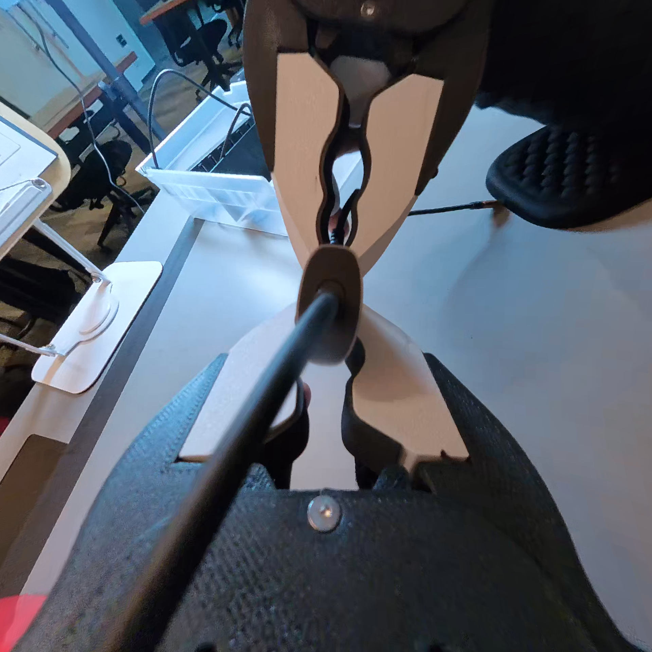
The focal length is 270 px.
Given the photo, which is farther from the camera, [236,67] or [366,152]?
[236,67]

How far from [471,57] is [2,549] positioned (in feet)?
1.847

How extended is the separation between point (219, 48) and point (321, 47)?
538.1cm

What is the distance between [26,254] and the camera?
8.522 feet

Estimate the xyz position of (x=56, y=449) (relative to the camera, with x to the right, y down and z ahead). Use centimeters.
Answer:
(-33.3, 15.3, 33.8)

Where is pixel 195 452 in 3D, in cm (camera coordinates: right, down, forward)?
(-3.0, 2.9, 6.4)

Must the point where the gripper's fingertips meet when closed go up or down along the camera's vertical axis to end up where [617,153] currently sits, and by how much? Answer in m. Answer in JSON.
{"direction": "up", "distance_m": 0.146}

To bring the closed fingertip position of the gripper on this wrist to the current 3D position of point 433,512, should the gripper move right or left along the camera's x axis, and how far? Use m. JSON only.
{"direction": "right", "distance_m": 0.020}

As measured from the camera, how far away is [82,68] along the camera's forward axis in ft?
12.658

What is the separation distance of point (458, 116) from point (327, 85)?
54 mm

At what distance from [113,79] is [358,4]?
2.458 ft

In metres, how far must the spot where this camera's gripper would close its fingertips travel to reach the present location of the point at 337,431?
0.137

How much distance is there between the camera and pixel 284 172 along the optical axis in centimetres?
11.9

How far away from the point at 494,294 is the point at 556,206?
97 mm

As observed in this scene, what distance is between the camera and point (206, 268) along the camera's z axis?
1.349 ft

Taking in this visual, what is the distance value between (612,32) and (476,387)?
0.816 ft

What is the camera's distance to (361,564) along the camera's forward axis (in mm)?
44

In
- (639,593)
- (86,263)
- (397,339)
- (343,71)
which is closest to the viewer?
(397,339)

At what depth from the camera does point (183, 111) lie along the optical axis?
322.4 centimetres

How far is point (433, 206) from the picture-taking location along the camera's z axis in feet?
1.041

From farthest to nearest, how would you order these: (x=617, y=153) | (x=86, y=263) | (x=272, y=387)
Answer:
(x=86, y=263)
(x=617, y=153)
(x=272, y=387)

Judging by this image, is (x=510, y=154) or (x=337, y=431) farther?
(x=510, y=154)

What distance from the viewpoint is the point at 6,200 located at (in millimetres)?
312

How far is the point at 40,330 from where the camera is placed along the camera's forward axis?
1.930 meters

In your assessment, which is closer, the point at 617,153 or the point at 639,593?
the point at 639,593

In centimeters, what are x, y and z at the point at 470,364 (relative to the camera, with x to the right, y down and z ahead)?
(11.9, 3.2, 22.5)

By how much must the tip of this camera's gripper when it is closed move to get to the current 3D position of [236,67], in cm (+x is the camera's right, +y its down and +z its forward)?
(-97.7, -282.2, 285.5)
